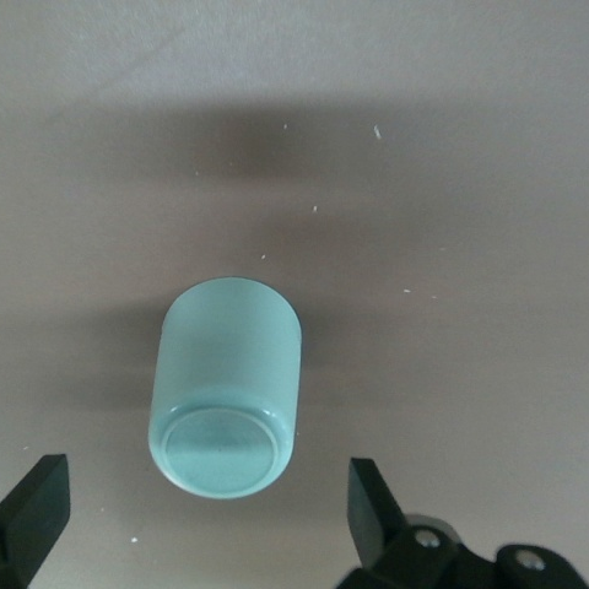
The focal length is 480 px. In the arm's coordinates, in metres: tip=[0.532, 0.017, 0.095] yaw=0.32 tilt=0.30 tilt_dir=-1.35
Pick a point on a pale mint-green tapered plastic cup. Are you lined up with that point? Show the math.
Pale mint-green tapered plastic cup: pixel (226, 377)
Spot straight below the gripper: (216, 441)
Gap right in the picture ~ 0.004 m
Gap up in the picture ~ 0.021 m
Picture right, in the arm's axes = (cos(yaw), sin(yaw)) = (cos(0.32), sin(0.32)) = (0.949, 0.315)
Picture up, in the arm's axes = (-sin(yaw), cos(yaw)) = (-0.315, 0.949)
Move = gap right * picture right + gap up * picture up = 0.004 * (0.949, 0.315) + 0.021 * (-0.315, 0.949) = (-0.003, 0.021) m
Target = tip + move = (0.532, 0.017) + (-0.003, 0.021) = (0.529, 0.038) m
Distance to move = sqrt((-0.003)**2 + 0.021**2) = 0.021 m
Lined up (within 0.02 m)? 0.021 >= 0.02, so no
